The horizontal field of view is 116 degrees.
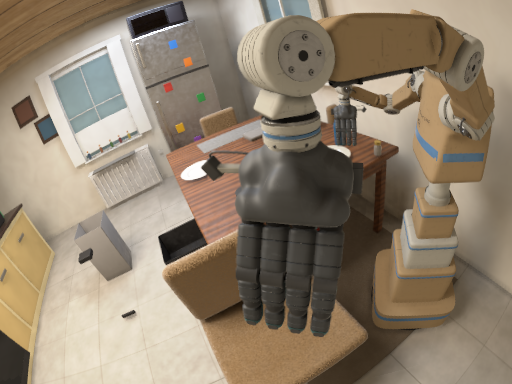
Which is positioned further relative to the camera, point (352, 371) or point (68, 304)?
point (68, 304)

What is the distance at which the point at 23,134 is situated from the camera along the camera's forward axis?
245.6 centimetres

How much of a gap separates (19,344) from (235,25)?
14.617 ft

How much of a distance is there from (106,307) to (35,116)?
9.134 ft

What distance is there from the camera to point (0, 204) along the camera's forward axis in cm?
254.9

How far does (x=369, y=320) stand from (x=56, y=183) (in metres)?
4.180

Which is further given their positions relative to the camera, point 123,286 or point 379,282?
point 123,286

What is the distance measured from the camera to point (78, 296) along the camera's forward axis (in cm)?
201.4

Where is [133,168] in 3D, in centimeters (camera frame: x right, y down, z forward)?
(-177.7, -34.1, 335.1)

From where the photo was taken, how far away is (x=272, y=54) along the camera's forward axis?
17.1 centimetres

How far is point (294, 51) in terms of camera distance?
0.571 feet

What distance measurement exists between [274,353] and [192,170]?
1407 millimetres

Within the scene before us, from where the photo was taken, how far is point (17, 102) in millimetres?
2239

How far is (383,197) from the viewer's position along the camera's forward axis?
5.549 ft

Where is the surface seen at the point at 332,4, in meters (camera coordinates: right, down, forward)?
(0.574, -1.407, 1.464)

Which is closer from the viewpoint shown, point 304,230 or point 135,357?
point 304,230

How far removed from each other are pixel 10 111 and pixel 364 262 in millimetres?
4620

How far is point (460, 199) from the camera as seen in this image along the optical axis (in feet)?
4.191

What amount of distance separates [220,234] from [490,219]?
5.377ft

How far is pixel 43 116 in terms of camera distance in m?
2.536

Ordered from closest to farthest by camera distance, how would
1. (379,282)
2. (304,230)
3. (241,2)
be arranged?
(304,230)
(379,282)
(241,2)

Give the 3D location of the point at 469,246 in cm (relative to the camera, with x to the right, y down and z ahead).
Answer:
(150.6, 38.4, 129.9)

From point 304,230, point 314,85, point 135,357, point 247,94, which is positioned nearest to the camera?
point 314,85
